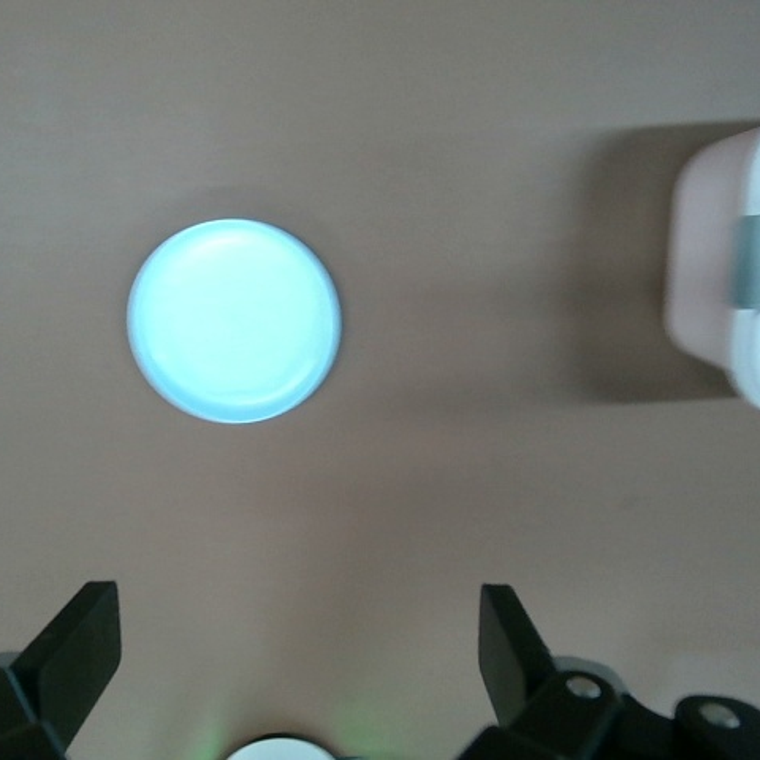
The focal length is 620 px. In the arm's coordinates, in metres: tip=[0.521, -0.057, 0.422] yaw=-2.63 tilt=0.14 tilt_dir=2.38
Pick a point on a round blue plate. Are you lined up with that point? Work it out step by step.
Round blue plate: at (235, 322)
Where the gripper would land: (308, 356)
Error right in the image ~ -0.066 m
Error up in the image ~ 0.033 m
Image right, in the arm's axes = (cos(yaw), sin(yaw)) = (cos(-2.63), sin(-2.63)) = (-0.872, -0.490)
Image up, in the arm's axes = (-sin(yaw), cos(yaw)) = (0.490, -0.872)
Move = error right * image right + error up * image up = -0.066 * (-0.872, -0.490) + 0.033 * (0.490, -0.872) = (0.074, 0.004) m
Goal = tip + move = (0.521, -0.057) + (0.074, 0.004) = (0.595, -0.053) m
Distance to move = sqrt(0.074**2 + 0.004**2) = 0.074 m
Lined up (within 0.02 m)? 0.074 >= 0.02, so no
